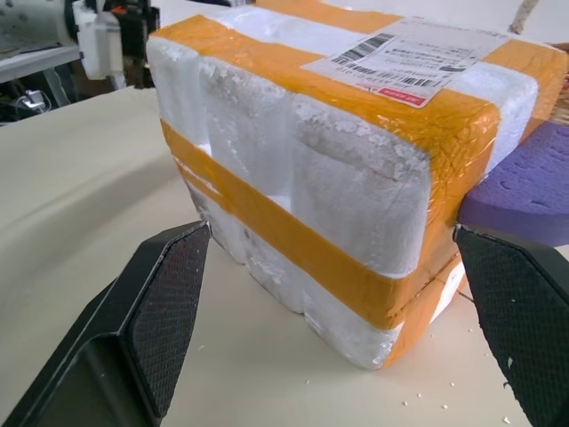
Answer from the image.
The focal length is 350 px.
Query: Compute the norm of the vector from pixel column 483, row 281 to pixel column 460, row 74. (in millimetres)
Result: My estimate is 91 millimetres.
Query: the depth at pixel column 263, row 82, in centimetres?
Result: Pixel column 263, row 82 sits about 15.7 centimetres away.
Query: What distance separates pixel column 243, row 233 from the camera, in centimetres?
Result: It's roughly 28.3 centimetres from the lens.
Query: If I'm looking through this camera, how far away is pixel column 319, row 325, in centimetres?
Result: Approximately 26.6 centimetres.
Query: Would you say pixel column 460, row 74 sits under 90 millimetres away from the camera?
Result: no
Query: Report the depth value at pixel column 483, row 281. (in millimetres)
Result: Maybe 88 millimetres.
